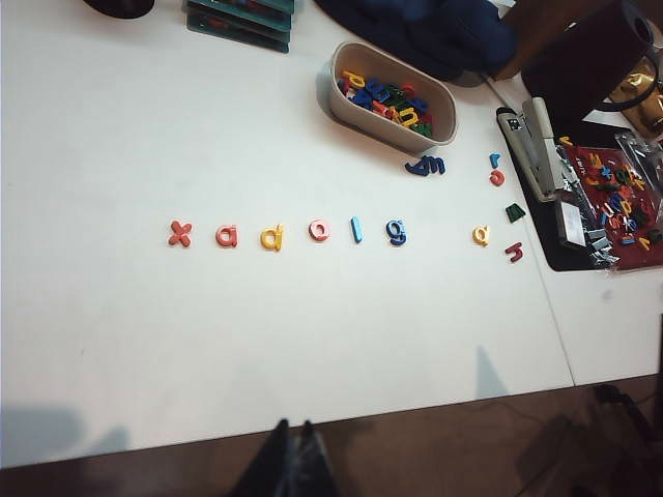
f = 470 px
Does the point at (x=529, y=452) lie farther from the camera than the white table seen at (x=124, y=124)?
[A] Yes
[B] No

A

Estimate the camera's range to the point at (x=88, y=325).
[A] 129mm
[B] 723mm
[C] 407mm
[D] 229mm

C

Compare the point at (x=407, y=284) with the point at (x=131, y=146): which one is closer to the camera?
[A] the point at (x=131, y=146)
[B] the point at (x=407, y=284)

A

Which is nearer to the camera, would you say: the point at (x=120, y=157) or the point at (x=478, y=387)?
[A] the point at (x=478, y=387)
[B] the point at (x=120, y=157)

B

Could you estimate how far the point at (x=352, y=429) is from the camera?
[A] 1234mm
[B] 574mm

A

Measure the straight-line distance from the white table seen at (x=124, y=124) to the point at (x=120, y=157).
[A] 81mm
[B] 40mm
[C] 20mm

B

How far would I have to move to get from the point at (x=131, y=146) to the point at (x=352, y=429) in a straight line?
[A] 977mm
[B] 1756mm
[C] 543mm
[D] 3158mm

A

